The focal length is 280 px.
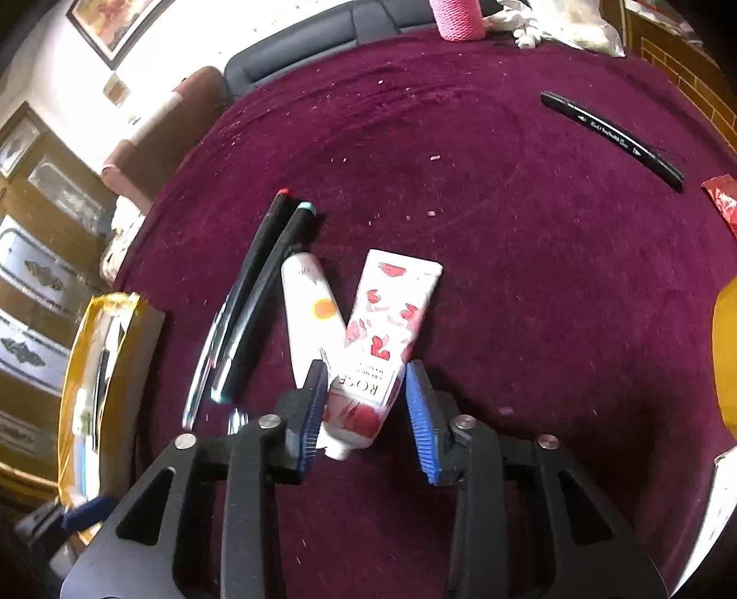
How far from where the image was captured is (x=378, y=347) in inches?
4.82

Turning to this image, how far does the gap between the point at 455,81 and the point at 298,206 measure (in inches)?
8.83

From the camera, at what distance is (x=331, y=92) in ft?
1.013

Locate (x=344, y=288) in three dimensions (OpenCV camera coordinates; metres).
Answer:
(-0.012, -0.007, 0.160)

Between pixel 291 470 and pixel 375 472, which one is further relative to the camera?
pixel 375 472

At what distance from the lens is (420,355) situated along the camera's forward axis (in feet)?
0.421

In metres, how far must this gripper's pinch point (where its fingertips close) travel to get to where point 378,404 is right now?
0.018

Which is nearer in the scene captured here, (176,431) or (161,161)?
(176,431)

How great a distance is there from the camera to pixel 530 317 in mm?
116

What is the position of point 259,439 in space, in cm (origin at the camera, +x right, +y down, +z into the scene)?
(-2.9, 3.8, 6.8)

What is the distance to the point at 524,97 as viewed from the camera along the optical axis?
0.593 ft

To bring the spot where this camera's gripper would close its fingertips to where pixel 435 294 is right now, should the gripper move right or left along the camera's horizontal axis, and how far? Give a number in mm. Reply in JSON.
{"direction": "right", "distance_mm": 33}

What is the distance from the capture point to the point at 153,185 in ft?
3.224

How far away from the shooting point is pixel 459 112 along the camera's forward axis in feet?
0.646

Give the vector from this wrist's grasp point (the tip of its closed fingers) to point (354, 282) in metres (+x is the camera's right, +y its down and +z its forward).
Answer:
(-0.007, -0.047, 0.030)

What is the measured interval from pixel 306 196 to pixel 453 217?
0.119 m

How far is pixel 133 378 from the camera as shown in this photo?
0.592ft

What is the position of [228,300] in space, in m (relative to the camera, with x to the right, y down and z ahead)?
(-0.093, -0.001, 0.177)

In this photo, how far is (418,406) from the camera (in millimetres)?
95

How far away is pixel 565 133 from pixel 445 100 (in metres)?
0.118

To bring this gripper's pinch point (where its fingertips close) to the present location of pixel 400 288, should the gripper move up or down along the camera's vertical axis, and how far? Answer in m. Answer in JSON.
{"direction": "up", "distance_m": 0.043}

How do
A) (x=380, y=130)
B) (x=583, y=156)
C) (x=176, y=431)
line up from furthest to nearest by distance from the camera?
(x=380, y=130) > (x=176, y=431) > (x=583, y=156)

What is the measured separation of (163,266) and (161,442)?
0.202 meters

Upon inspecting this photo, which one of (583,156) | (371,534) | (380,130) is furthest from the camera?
(380,130)

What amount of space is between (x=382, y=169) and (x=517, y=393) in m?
0.171

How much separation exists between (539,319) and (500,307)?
20 millimetres

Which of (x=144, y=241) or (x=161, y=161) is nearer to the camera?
(x=144, y=241)
